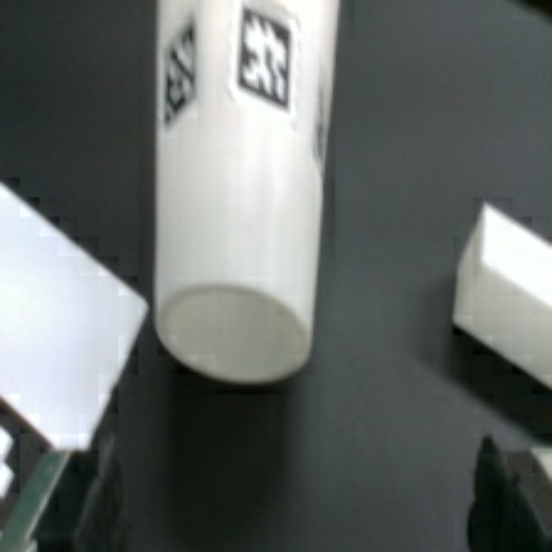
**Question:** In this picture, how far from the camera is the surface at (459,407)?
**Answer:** about 0.188 m

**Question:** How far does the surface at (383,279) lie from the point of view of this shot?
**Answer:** about 0.209 m

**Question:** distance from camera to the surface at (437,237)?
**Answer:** about 0.221 m

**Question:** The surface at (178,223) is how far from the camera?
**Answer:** about 0.140 m

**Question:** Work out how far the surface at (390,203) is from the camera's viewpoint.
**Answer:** about 0.226 m

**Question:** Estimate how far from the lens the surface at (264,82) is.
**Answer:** about 0.147 m

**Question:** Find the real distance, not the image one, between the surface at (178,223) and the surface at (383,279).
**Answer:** about 0.115 m

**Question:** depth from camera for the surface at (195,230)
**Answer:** about 0.136 m

